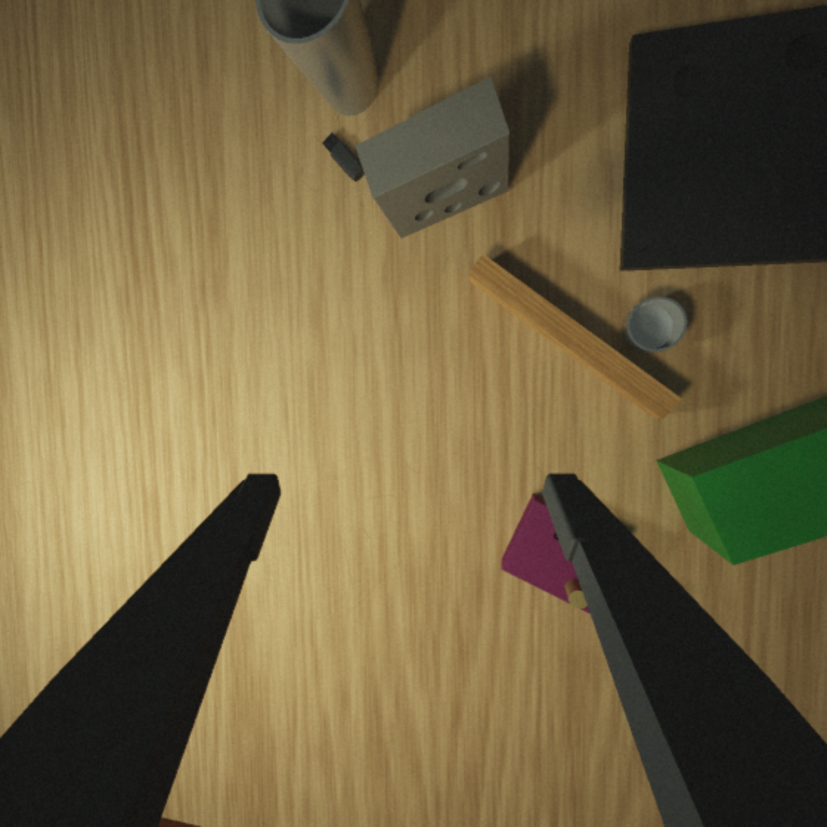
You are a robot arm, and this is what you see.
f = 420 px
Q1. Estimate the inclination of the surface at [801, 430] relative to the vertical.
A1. About 2°.

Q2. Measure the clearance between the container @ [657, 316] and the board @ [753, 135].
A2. About 2.4 centimeters.

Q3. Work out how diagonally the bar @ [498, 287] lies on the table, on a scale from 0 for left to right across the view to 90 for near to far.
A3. About 38°.

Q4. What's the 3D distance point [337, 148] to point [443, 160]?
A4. About 12.9 centimeters.

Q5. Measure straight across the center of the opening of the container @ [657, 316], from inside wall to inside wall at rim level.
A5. About 3.4 centimeters.

